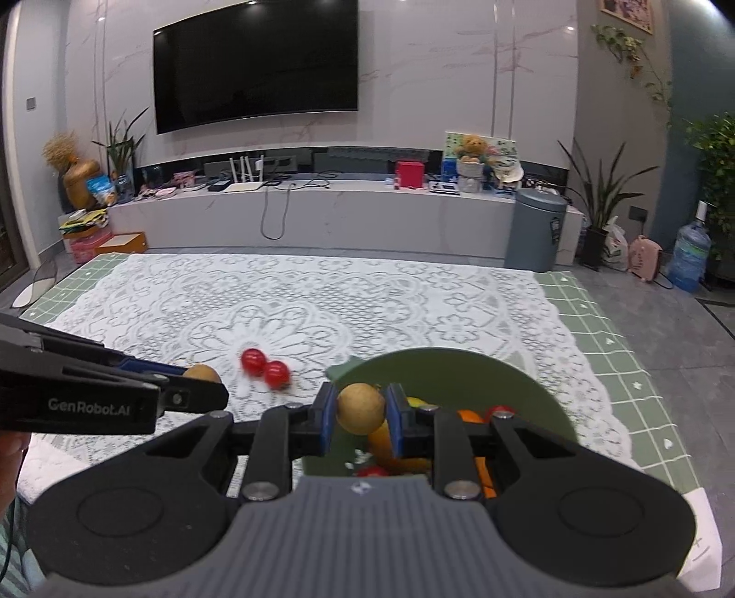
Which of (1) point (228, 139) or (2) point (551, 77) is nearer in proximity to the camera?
(2) point (551, 77)

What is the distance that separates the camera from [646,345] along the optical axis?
42.06 inches

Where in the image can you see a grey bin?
(535, 230)

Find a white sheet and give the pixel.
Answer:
(701, 529)

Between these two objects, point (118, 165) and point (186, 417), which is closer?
point (186, 417)

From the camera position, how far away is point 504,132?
1553 millimetres

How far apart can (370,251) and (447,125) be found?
790mm

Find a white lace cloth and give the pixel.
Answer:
[322,295]

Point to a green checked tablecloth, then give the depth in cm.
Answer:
(611,350), 40.6 cm

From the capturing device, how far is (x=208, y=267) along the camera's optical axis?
0.62 m

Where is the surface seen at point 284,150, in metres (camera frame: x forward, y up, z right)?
(1.733, 0.884, -0.435)

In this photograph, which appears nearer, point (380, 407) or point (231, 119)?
point (380, 407)

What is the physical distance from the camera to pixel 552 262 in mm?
1420

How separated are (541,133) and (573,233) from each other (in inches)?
22.79

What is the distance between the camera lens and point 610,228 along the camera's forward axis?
5.092 ft

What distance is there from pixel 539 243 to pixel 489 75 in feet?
3.05

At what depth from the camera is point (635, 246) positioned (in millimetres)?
1550

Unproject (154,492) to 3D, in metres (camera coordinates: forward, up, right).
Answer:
(0.047, -0.033, -0.038)

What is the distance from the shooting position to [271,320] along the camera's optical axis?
47.4 centimetres

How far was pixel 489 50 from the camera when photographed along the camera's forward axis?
131.6 cm

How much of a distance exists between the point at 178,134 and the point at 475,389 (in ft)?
7.13
